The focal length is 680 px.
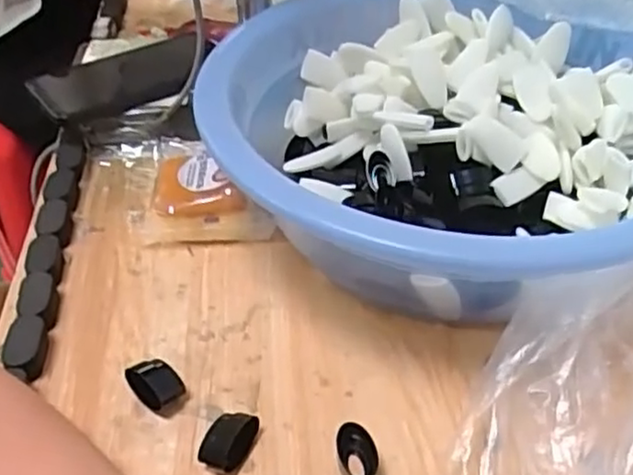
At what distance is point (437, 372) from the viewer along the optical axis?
0.404 metres

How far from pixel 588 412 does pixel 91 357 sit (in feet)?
0.944

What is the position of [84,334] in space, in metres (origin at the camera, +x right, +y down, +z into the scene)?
(-0.141, 0.060, 0.425)

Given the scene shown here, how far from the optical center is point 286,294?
456 mm

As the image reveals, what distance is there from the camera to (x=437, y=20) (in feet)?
1.794

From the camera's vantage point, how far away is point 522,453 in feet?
1.162

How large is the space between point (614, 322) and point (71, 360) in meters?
0.317

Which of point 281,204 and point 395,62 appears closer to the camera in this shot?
point 281,204

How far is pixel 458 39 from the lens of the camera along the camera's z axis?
0.560 meters

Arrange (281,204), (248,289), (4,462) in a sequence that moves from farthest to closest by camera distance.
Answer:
(248,289) → (281,204) → (4,462)

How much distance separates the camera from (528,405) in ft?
1.172

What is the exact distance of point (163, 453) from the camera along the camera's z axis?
36.7 centimetres

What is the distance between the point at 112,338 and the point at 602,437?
0.289m

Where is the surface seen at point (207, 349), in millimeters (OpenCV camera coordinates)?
(-67, 69, 421)

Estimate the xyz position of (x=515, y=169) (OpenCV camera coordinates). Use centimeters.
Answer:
(14.3, -4.9, 47.7)

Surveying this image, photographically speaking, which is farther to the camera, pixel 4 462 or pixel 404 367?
pixel 404 367

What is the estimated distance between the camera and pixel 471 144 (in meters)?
0.482

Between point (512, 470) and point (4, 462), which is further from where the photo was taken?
point (512, 470)

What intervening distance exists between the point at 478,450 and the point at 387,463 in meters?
0.049

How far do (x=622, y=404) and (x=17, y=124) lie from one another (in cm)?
84.9

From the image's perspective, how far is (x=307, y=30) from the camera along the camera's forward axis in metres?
0.543

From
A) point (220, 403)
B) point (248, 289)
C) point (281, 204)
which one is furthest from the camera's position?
point (248, 289)
